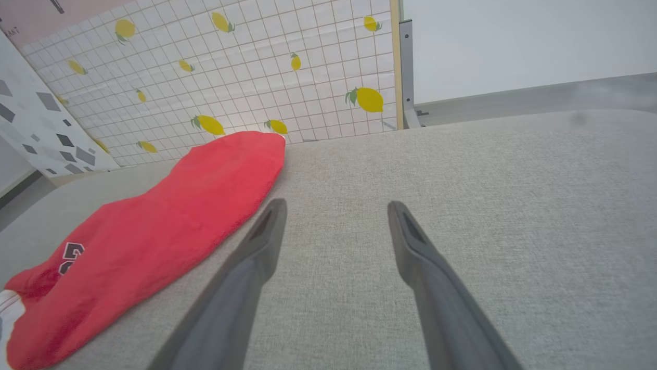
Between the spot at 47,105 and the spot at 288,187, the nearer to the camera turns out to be the spot at 288,187.
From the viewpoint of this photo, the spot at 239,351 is 63 mm away.
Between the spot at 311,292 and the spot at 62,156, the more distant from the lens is the spot at 62,156.
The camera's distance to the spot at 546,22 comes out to 770 mm.
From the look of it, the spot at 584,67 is 839 mm from the camera.
